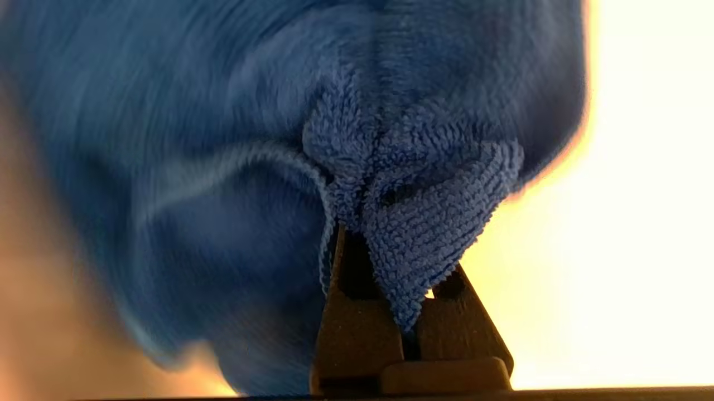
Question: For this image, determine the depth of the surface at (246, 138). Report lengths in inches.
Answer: 4.6 inches.

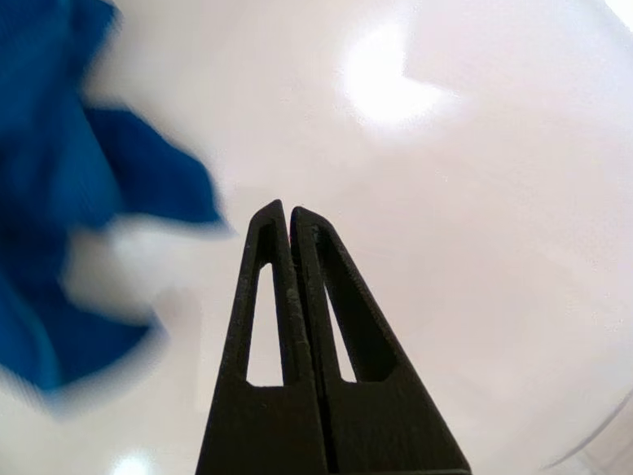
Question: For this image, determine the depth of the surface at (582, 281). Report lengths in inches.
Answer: 10.1 inches.

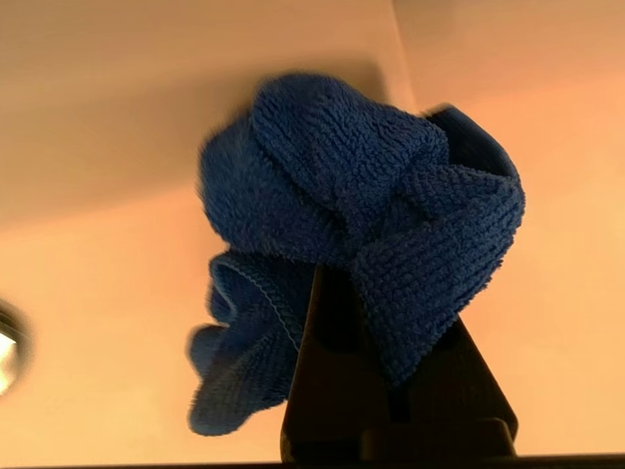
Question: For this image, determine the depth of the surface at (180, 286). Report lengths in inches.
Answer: 12.3 inches.

